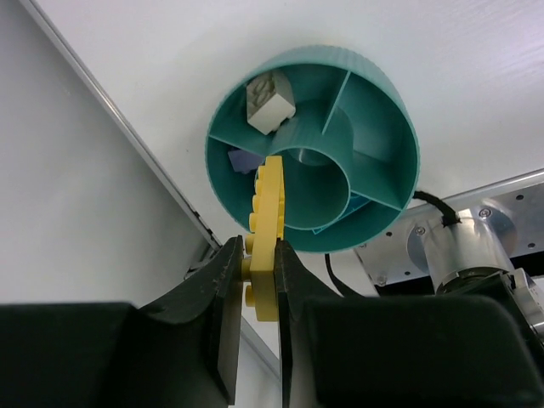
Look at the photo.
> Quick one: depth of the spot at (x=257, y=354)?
21.3 inches
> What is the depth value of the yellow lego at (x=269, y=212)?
6.2 inches
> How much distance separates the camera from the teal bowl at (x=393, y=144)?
10.7 inches
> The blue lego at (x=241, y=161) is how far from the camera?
10.9 inches
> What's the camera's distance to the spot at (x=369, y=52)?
10.4 inches
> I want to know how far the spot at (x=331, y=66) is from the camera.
9.7 inches
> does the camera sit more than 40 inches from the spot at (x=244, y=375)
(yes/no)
No
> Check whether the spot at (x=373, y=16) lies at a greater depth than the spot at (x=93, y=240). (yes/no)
No
